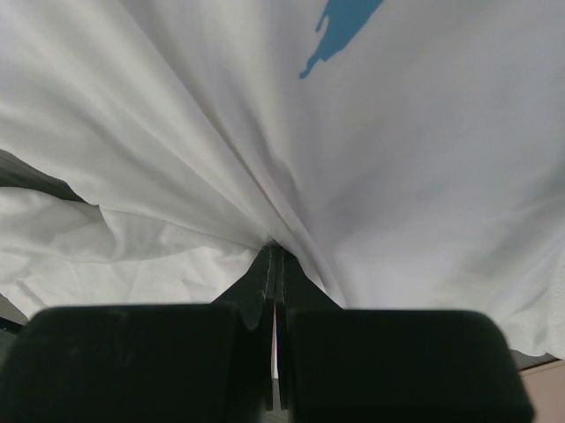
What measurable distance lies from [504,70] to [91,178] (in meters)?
0.13

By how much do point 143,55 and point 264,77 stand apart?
0.116 ft

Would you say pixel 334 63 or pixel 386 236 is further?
pixel 386 236

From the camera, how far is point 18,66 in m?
0.11

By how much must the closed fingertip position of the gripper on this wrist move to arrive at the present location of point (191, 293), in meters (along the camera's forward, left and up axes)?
(0.025, 0.044, -0.023)

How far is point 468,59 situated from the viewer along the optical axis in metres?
0.09

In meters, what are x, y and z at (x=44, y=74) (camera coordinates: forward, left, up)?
(0.108, 0.076, 0.043)

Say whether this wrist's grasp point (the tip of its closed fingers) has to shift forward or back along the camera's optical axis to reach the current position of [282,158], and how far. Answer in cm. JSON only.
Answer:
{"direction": "back", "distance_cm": 3.1}

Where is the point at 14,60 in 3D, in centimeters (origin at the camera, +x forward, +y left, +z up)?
(10.6, 8.3, 4.7)

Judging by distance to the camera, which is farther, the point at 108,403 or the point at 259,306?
the point at 259,306

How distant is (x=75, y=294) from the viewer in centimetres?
18.8

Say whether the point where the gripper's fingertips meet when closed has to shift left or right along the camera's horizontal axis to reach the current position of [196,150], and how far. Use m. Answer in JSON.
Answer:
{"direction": "left", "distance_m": 0.027}

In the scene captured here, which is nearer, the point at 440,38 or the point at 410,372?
the point at 410,372

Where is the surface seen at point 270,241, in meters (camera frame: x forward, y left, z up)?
(0.142, 0.005, -0.012)

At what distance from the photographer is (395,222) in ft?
0.43

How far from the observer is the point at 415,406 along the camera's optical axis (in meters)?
0.03

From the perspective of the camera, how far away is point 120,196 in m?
0.13

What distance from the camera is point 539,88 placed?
9.4cm

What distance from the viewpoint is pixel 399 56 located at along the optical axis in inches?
3.65

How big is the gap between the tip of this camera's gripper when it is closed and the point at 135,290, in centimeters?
8.4

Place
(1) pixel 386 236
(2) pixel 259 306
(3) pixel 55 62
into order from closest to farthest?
(2) pixel 259 306, (3) pixel 55 62, (1) pixel 386 236

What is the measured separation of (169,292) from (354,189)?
0.11 metres

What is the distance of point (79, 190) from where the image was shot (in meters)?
0.12

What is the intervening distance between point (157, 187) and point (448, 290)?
0.13 metres

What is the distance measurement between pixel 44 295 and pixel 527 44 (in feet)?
0.79

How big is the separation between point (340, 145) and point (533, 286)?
10.0 centimetres

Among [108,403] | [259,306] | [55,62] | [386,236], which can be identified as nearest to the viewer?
[108,403]
